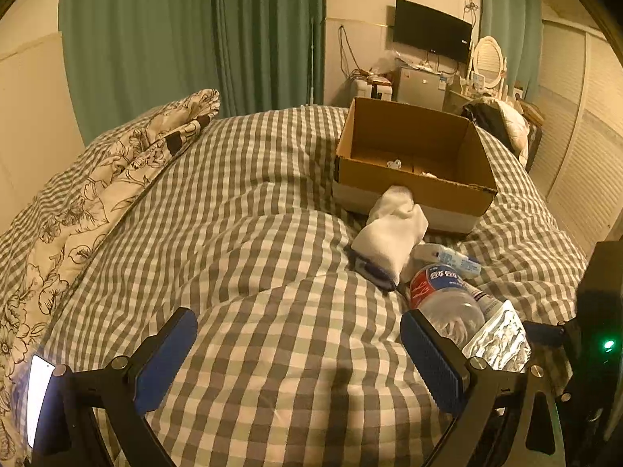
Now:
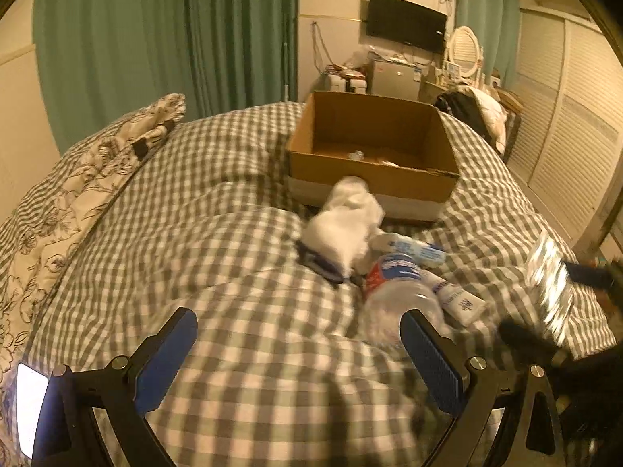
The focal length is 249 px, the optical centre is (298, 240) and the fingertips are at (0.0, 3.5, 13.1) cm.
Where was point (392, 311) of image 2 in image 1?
[437, 319]
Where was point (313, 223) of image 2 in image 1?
[366, 231]
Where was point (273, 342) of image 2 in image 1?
[337, 347]
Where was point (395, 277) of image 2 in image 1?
[442, 287]
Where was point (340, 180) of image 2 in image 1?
[389, 189]
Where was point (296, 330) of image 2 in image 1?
[357, 336]
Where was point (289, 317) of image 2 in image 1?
[350, 323]
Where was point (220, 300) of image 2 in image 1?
[279, 304]
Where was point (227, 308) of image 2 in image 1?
[287, 312]
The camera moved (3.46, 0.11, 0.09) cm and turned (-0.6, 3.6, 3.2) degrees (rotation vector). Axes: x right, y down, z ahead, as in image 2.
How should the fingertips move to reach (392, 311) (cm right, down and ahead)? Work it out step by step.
Same point in image 1: (437, 319)
Lens distortion: too large to triangulate
Depth ≈ 17.6 cm
Right of the camera ≈ 7.3 cm
Down from the camera ≈ 5.5 cm
Offset = (right, down, depth) − fingertips = (7.3, 5.5, 17.6) − (0.0, 3.5, 13.1) = (7.3, 2.0, 4.5) cm
Is that point where the fingertips would close? no
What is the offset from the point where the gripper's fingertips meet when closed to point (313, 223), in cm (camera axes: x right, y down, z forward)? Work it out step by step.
Same point in image 1: (366, 231)
Lens distortion: small
Without the rotation = (366, 231) rotated by (0.6, -3.6, -3.2) degrees = (349, 225)
Shift in x = 349 − 313 = 36 px
Pixels from centre = 349 − 298 = 51 px
Depth = (focal length × move right − pixels from centre × move ahead) ÷ shift = (249 × 3.46 − 51 × 0.09) ÷ 36 = (861.54 − 4.59) ÷ 36 = 856.95 ÷ 36 = 23.8 cm
Right of the camera = (x − centre x) × depth ÷ focal length = (313 − 298) × 23.8 ÷ 249 = 1.4 cm
Down from the camera = (y − centre y) × depth ÷ focal length = (223 − 240) × 23.8 ÷ 249 = -1.6 cm
Offset = (right, down, depth) − fingertips = (1.4, -1.6, 23.8) − (0.0, 3.5, 13.1) = (1.4, -5.1, 10.7) cm
Is that point where the fingertips would close? no
